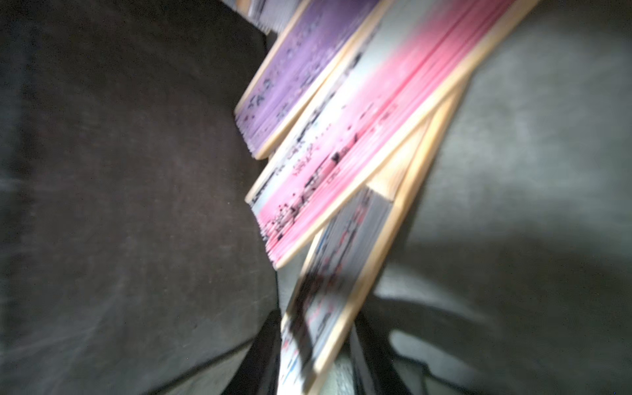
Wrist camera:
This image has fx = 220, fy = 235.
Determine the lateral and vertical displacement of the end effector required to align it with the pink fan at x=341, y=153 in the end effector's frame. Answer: The alignment correction needed for the pink fan at x=341, y=153 in the gripper's frame is 9 mm right and 66 mm up.
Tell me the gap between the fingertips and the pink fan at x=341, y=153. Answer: Measured at the fingertips, my distance to the pink fan at x=341, y=153 is 67 mm.
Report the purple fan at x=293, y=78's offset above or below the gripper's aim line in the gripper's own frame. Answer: The gripper's vertical error to the purple fan at x=293, y=78, expressed in its own frame, is 87 mm up.
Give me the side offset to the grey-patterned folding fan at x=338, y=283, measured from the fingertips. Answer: The side offset from the fingertips to the grey-patterned folding fan at x=338, y=283 works out to 9 mm right.
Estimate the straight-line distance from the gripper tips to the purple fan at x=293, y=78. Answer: From the end effector fingertips to the purple fan at x=293, y=78 it is 96 mm.
